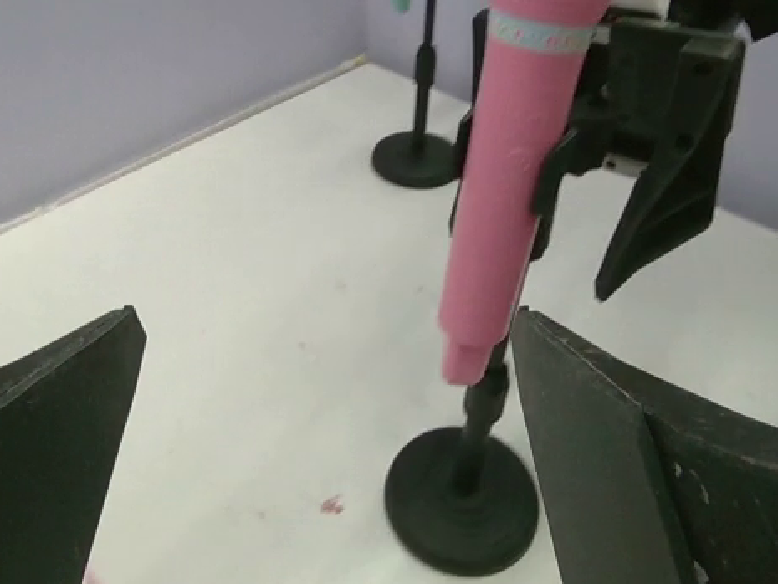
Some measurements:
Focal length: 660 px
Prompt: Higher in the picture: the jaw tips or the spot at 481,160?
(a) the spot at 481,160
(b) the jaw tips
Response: (a) the spot at 481,160

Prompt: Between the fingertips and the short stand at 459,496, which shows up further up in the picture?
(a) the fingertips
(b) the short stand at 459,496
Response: (a) the fingertips

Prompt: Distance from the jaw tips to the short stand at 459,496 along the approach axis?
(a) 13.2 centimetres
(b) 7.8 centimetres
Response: (b) 7.8 centimetres

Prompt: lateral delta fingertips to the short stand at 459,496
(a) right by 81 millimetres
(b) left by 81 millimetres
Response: (a) right by 81 millimetres

